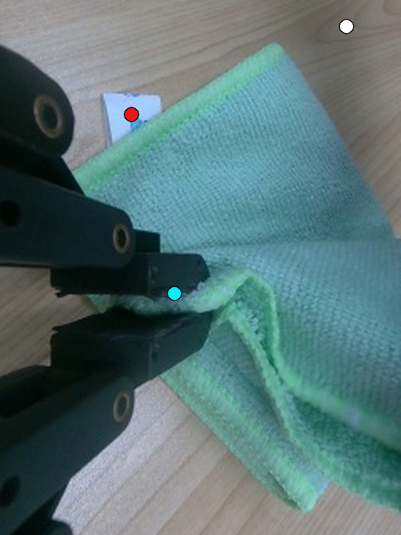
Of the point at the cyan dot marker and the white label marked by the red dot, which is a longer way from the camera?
Probably the white label marked by the red dot.
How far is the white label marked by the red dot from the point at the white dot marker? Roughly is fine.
roughly 154 mm
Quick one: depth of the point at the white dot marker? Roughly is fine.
Depth: 203 mm.
